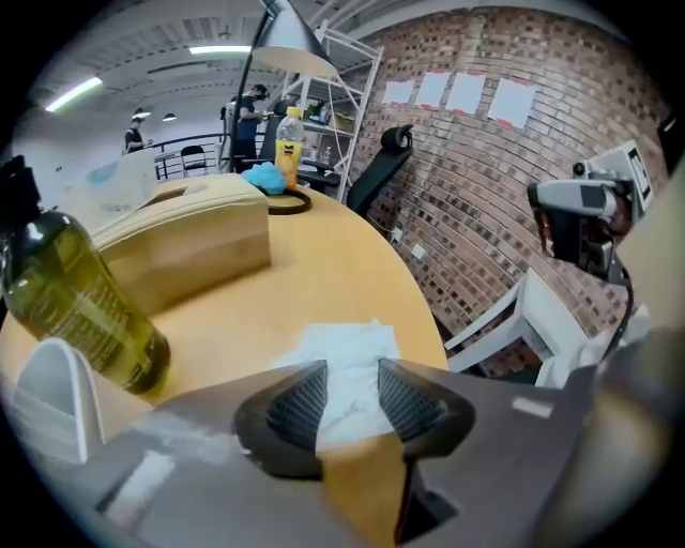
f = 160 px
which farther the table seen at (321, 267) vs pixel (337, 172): Pixel (337, 172).
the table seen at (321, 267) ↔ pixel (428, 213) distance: 109.5 centimeters.
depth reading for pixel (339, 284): 19.0 centimeters.
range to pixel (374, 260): 24.3 centimeters.
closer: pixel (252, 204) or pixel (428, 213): Pixel (252, 204).
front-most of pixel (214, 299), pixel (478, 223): Pixel (214, 299).
